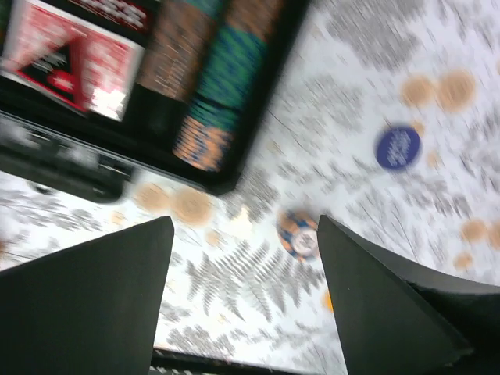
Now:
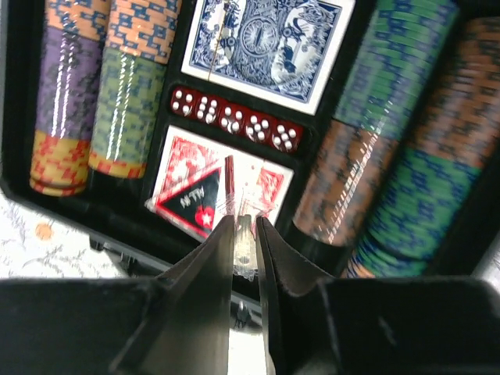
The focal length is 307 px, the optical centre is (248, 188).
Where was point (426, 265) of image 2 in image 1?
[236, 114]
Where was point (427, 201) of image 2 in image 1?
[233, 63]
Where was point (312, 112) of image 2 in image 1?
out of view
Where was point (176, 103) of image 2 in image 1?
out of view
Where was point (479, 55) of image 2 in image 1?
out of view
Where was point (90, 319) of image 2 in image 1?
on the gripper
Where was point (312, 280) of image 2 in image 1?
on the gripper
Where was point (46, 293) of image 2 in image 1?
on the gripper
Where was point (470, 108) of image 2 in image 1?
out of view
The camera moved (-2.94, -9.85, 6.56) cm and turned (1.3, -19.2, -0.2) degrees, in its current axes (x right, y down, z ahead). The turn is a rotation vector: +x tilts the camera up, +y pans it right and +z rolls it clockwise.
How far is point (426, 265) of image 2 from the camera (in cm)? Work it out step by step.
Same point in image 1: (236, 114)
Lens distortion: small
Without the rotation = (236, 114) rotated by (-1.3, 19.2, 0.2) degrees = (342, 118)
Disparity in y = 118 − 265 = -147 px
Pixels from centre = 118 − 188 = -70 px
Depth = (focal length × move down − pixels from centre × move ahead) / disparity = (307 × (-9.85) − (-70) × 6.56) / (-147) = (-3023.95 − (-459.2)) / (-147) = -2564.75 / (-147) = 17.4 cm
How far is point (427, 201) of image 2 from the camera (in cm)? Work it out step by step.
Same point in image 1: (233, 63)
Lens distortion: small
Without the rotation = (233, 63) rotated by (-1.3, 19.2, 0.2) degrees = (338, 66)
Disparity in y = 66 − 201 = -135 px
Pixels from centre = 66 − 188 = -122 px
Depth = (focal length × move down − pixels from centre × move ahead) / disparity = (307 × (-9.85) − (-122) × 6.56) / (-135) = (-3023.95 − (-800.32)) / (-135) = -2223.63 / (-135) = 16.5 cm
